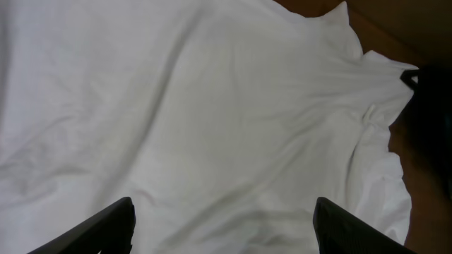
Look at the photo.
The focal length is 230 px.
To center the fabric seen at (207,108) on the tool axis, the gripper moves 2.2 cm to the left and 2.7 cm down.
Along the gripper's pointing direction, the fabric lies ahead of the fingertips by 18.5 cm.
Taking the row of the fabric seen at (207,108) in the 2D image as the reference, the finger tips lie below it.
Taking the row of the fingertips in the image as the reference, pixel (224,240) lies below it.
